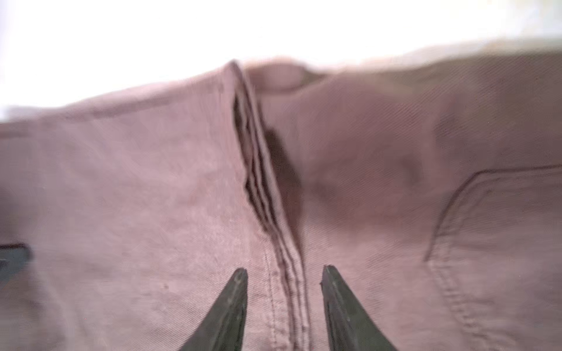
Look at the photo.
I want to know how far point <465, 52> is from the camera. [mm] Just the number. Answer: 129
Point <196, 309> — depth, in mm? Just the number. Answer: 164
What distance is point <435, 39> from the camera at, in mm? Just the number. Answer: 133
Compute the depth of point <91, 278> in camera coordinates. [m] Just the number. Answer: 0.19
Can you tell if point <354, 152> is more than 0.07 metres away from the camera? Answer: yes
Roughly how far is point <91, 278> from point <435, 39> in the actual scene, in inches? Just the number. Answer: 14
